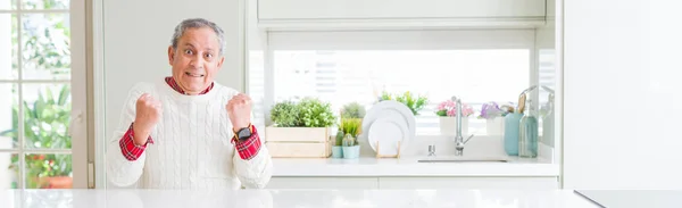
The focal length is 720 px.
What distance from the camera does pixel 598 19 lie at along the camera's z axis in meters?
2.96

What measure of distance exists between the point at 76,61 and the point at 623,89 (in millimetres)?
2285

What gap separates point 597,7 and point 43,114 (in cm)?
252

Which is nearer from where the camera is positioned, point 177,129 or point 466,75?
point 177,129

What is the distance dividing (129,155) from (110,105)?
3.49 feet

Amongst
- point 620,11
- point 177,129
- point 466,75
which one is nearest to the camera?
point 177,129

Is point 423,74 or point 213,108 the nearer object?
point 213,108

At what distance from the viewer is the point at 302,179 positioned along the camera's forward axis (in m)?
3.02

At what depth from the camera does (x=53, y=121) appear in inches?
134

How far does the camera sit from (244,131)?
79.2 inches

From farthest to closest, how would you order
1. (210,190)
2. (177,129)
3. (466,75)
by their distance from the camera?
(466,75) > (177,129) > (210,190)

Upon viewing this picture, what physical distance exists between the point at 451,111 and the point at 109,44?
1.65 meters

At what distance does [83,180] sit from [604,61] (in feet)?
7.33

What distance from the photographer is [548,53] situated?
125 inches

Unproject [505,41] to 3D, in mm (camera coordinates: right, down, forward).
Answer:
(816, -311, 3594)

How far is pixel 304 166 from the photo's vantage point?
3006 millimetres

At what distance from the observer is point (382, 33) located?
364 cm

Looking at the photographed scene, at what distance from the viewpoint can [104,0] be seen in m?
2.97

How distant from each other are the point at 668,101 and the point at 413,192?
5.59ft

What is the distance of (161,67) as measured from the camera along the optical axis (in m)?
2.98

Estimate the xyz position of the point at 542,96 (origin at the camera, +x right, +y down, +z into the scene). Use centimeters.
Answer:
(91, -4, 326)

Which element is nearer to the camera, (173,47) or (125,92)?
(173,47)

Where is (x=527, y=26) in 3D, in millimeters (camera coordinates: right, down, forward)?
(894, -369, 3457)
